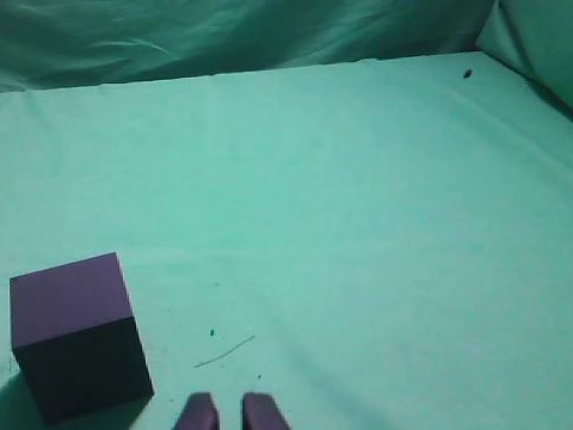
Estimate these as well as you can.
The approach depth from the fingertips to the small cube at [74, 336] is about 4.8 in.
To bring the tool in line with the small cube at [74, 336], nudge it left.
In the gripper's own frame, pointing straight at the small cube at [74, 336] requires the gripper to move down.
